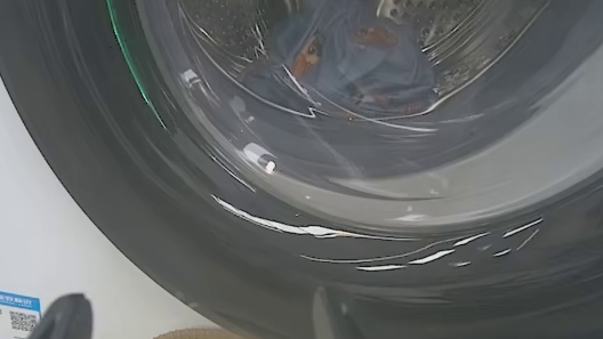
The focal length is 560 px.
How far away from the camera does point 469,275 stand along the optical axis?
0.402 m

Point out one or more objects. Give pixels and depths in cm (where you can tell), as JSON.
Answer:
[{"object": "clothes", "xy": [345, 53]}, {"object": "glass", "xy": [402, 14]}, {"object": "small blue label", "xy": [5, 324], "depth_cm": 48.7}]

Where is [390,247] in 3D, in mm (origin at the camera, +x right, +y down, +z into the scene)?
(61, 56, 402)

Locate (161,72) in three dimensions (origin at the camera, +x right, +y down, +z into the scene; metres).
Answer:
(-0.094, -0.064, 0.368)

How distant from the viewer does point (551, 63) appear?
1.280 ft

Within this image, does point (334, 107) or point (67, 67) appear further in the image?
point (334, 107)

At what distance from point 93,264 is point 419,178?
269 millimetres

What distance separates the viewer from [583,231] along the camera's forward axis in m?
0.384

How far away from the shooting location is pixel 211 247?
1.301 ft

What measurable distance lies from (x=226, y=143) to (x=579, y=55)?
9.23 inches

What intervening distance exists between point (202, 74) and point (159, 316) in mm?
222

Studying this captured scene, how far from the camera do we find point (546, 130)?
0.409 metres

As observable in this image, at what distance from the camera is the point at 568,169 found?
0.416 meters

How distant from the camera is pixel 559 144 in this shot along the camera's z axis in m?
0.412

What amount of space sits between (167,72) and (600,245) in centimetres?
30.0

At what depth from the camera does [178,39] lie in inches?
14.57
